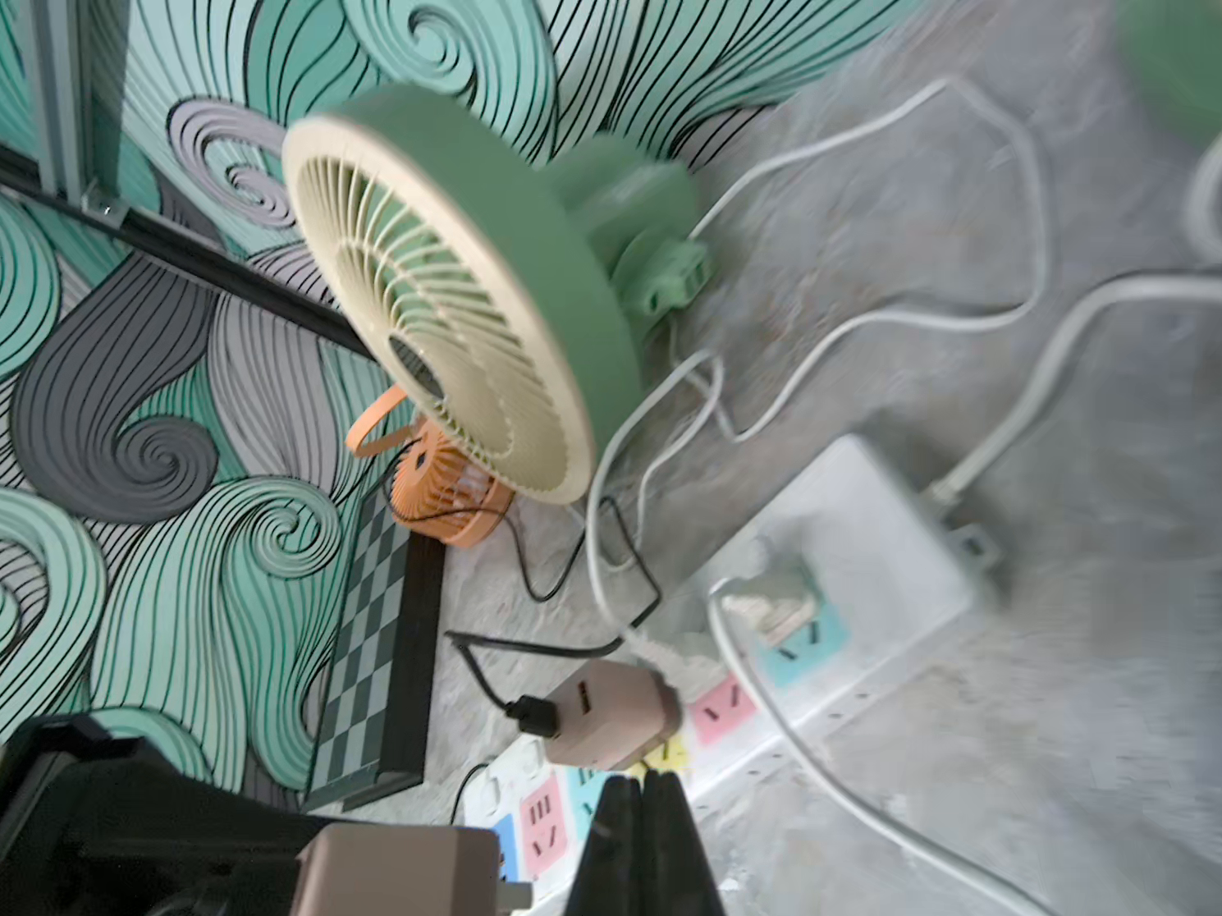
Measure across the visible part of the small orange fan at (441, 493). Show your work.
True size ≈ 13.7 cm
Edge pixels: (359, 418), (487, 534)
Apparent size = √((487 − 359)² + (534 − 418)²) = 173 px
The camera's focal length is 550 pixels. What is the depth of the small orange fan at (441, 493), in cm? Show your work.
Distance from the camera = focal length × true size ÷ apparent size = 550 × 13.7 ÷ 173 = 43.6 cm
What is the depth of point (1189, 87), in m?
0.182
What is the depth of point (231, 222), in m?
0.623
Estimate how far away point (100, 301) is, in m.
0.605
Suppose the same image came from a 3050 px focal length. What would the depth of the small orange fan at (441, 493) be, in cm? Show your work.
Distance from the camera = focal length × true size ÷ apparent size = 3050 × 13.7 ÷ 173 = 241.5 cm
